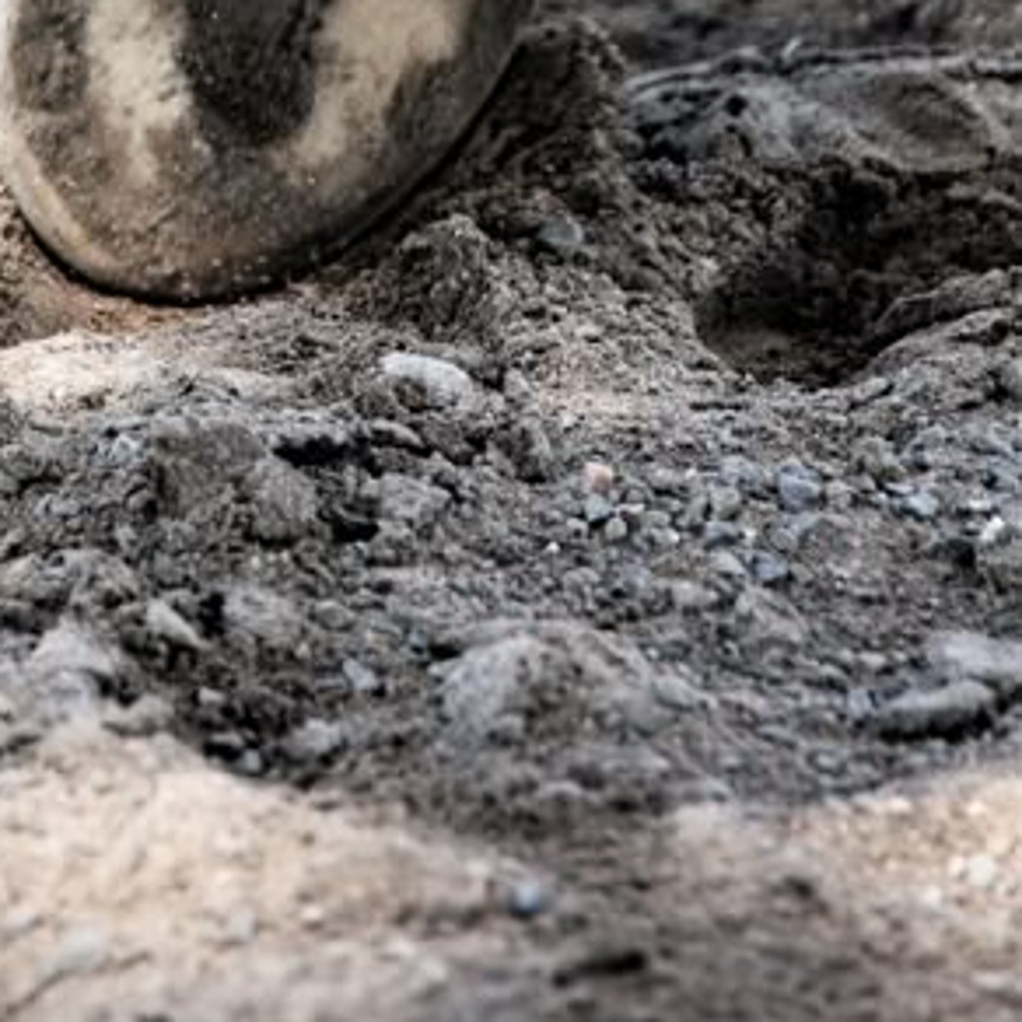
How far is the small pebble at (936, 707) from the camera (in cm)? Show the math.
Endpoints: (873, 727), (998, 699)
Physical span ~ 2.3 cm
Span in the image = sqrt((998 - 873)**2 + (727 - 699)**2) = 128 px
Focal length ~ 18070 px
Depth = focal length * physical span / span in the image = 18070 * 2.3 / 128 = 324.7 cm
